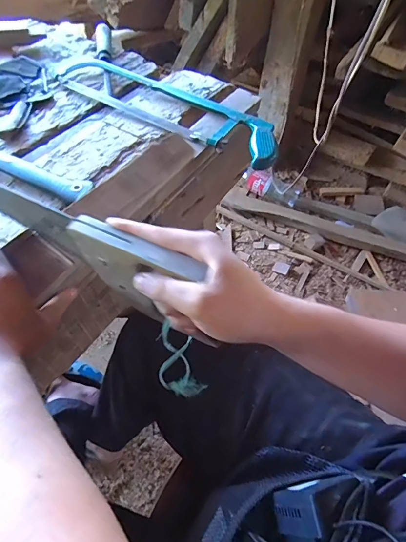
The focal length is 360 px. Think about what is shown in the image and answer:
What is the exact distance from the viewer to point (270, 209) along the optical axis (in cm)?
141.0

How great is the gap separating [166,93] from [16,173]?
0.294m

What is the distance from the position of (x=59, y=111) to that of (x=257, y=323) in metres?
0.537

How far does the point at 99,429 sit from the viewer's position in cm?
74.7

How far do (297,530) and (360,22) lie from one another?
1.435 meters

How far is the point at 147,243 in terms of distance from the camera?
29.6 centimetres

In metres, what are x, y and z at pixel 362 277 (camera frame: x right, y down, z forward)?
(0.564, 0.023, 1.269)

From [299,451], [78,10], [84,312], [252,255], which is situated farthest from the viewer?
[78,10]

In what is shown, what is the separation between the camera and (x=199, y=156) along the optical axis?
533 millimetres

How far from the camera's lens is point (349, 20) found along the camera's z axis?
1.193 meters

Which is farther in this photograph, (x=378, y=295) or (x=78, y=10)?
(x=78, y=10)

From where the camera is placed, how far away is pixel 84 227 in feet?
1.023

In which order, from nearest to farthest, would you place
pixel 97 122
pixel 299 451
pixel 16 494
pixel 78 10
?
1. pixel 16 494
2. pixel 299 451
3. pixel 97 122
4. pixel 78 10

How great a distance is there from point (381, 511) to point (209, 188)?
57.0 centimetres

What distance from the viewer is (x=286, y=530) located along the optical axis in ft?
1.016

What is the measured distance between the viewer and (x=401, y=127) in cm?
143.8

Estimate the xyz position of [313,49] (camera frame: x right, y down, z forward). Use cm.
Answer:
(43.8, -87.8, 142.5)

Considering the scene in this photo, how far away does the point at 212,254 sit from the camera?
279mm

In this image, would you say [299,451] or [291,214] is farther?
[291,214]

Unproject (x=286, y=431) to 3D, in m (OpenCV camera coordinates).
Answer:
(0.095, 0.183, 0.408)

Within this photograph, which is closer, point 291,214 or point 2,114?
point 2,114

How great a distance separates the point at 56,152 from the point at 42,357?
0.307m

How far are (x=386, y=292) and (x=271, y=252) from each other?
1.331ft
